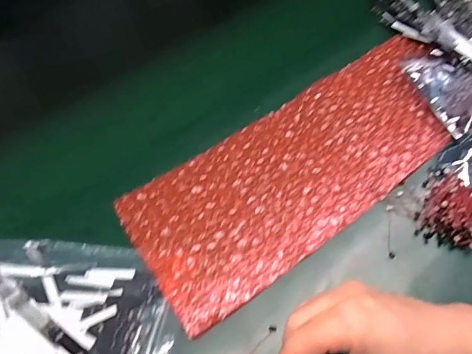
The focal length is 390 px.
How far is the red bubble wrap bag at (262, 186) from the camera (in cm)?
35.8
